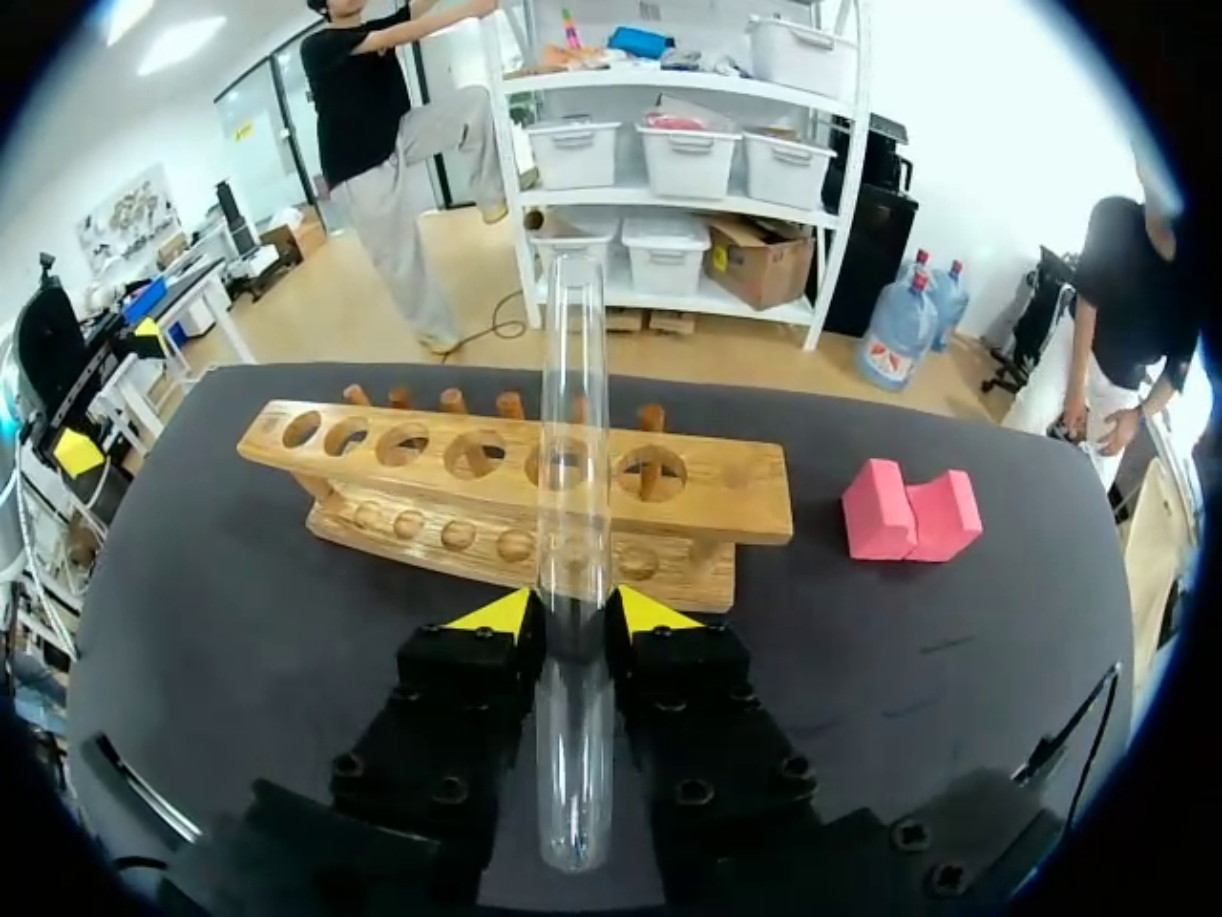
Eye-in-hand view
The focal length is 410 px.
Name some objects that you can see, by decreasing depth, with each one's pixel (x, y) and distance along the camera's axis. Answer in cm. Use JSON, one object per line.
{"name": "white metal shelf", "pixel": [711, 298], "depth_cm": 139.0}
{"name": "white plastic storage bin", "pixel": [594, 234], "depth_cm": 132.1}
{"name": "white plastic storage bin", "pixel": [667, 251], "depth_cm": 125.7}
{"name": "cardboard box", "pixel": [768, 264], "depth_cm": 118.1}
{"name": "white metal shelf", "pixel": [631, 188], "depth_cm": 109.9}
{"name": "blue water jug", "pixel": [904, 327], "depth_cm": 108.0}
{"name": "white plastic storage bin", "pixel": [568, 155], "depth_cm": 102.2}
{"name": "white plastic storage bin", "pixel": [680, 163], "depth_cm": 94.5}
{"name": "white plastic storage bin", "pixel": [781, 170], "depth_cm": 91.3}
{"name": "pink block", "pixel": [879, 514], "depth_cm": 16.0}
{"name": "wooden test tube rack", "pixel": [451, 493], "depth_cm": 12.4}

